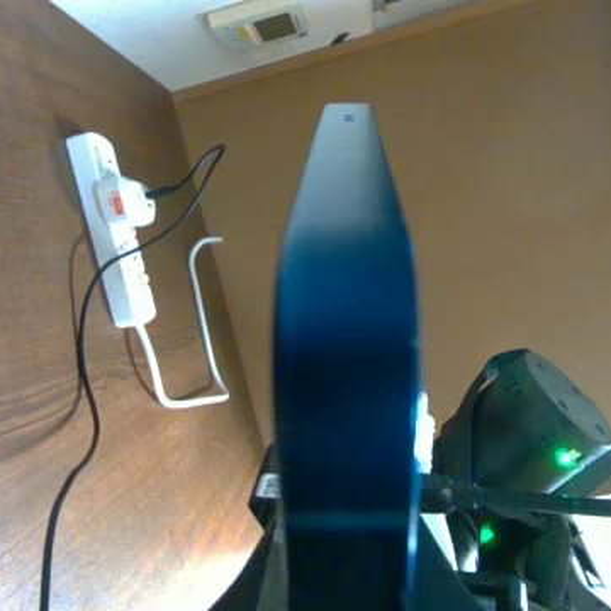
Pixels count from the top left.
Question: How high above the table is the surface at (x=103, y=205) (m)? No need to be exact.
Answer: 0.03 m.

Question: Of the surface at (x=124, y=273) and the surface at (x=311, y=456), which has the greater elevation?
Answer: The surface at (x=311, y=456).

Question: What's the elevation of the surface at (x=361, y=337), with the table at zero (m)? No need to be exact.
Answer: 0.29 m.

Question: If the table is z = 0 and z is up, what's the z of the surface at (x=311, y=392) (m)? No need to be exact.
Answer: 0.28 m.

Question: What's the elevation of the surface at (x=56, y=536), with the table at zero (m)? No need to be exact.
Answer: 0.00 m.

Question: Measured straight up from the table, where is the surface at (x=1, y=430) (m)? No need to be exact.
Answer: 0.00 m.

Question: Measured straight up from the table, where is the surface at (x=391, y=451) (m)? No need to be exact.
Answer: 0.29 m.

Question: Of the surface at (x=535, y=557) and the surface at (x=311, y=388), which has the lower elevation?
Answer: The surface at (x=311, y=388).

